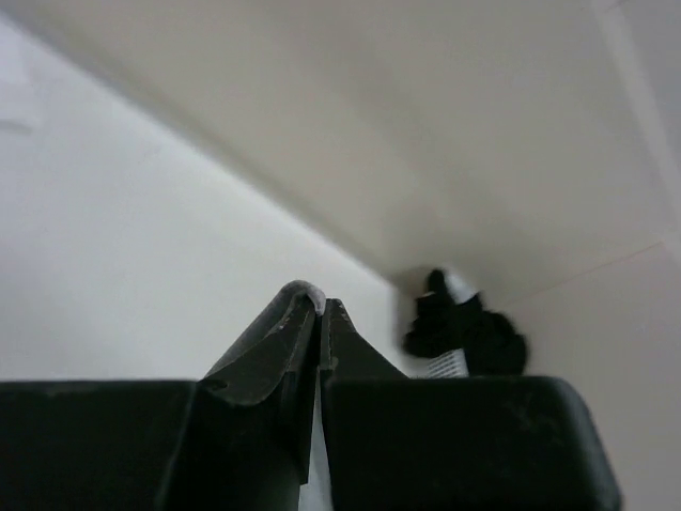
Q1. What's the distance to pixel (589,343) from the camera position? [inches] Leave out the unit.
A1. 34.7

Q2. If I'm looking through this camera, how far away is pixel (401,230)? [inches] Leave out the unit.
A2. 33.2

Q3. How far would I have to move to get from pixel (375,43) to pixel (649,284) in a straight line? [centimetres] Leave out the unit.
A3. 73.6

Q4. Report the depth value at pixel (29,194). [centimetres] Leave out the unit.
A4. 41.8

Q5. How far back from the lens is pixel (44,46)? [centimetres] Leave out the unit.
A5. 51.3

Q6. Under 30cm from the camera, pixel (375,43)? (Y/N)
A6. N

